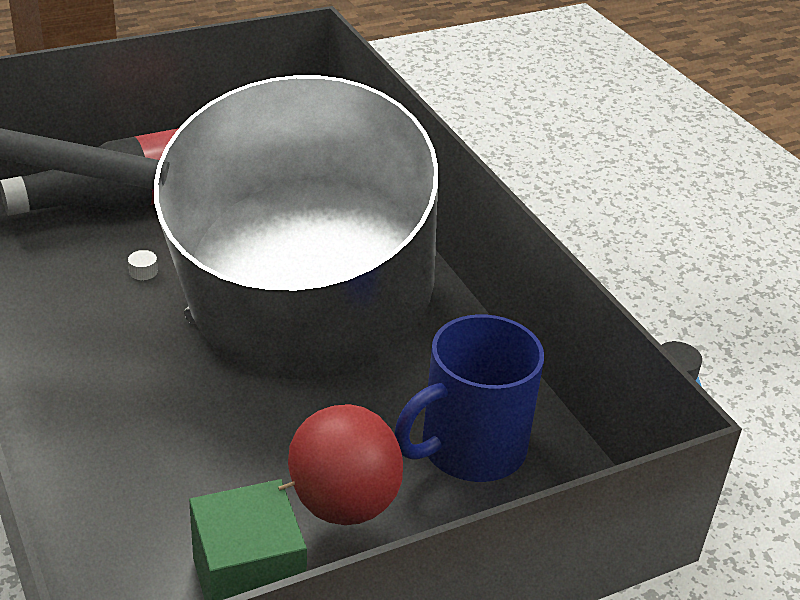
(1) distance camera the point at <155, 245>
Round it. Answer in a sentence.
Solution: Measured from the camera, the point at <155, 245> is 101 centimeters away.
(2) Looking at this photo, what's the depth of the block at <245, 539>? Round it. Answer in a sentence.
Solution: In camera coordinates, the block at <245, 539> has a depth of 70 centimeters.
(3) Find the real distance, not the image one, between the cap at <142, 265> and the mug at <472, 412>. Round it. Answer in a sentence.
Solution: The real-world distance between the cap at <142, 265> and the mug at <472, 412> is approximately 33 centimeters.
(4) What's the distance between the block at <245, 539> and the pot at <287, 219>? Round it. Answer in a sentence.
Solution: The estimated distance from the pot at <287, 219> to the block at <245, 539> is 34 centimeters.
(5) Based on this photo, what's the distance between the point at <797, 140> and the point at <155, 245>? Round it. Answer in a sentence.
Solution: Measured in 3D, the distance from the point at <797, 140> to the point at <155, 245> is 216 centimeters.
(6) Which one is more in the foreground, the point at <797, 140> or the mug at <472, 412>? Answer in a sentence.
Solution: In this photo, of the point at <797, 140> and the mug at <472, 412>, the one closer to the camera is the mug at <472, 412>.
